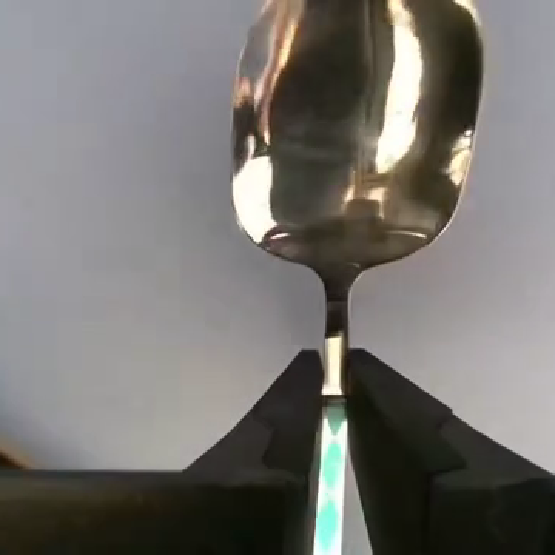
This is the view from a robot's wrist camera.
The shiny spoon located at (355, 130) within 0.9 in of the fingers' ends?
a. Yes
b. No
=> b
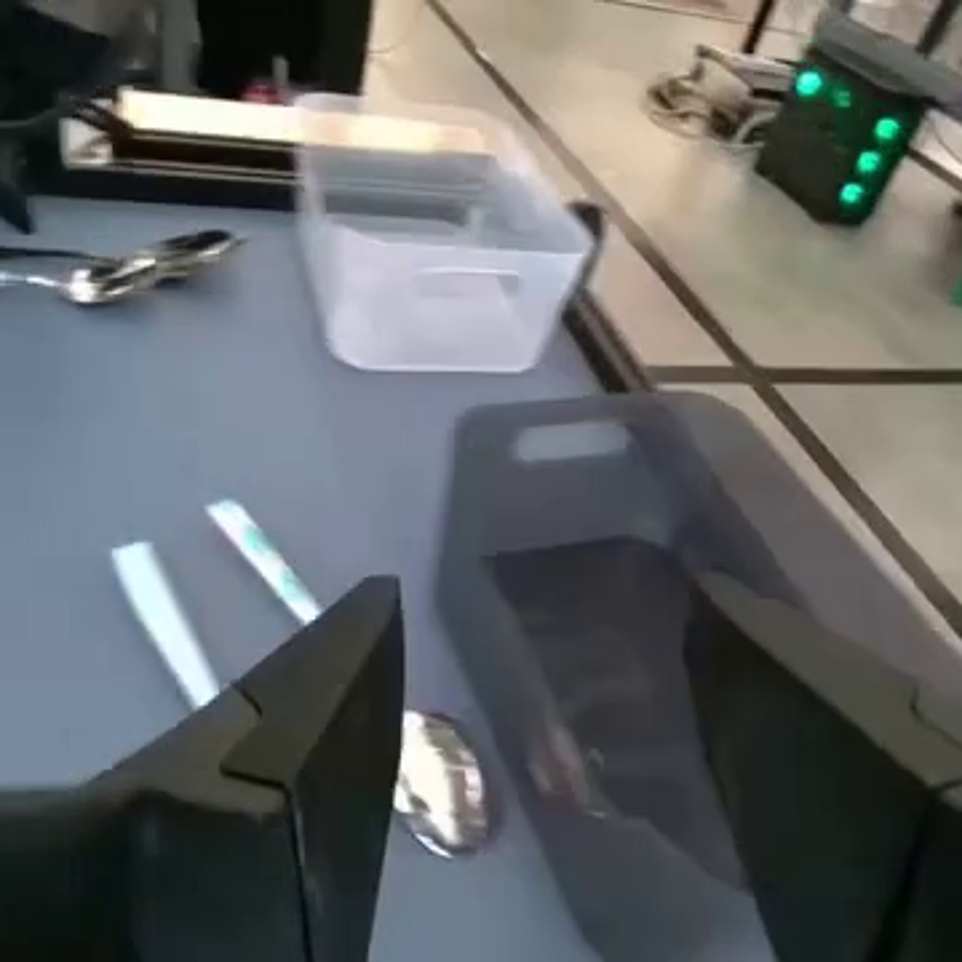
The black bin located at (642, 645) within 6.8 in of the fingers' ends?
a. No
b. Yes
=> a
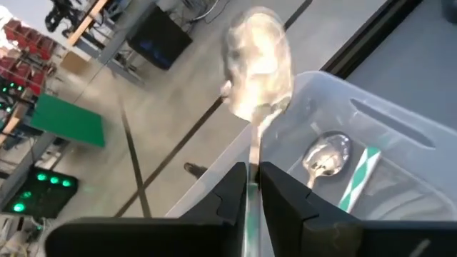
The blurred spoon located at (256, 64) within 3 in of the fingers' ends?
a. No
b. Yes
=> b
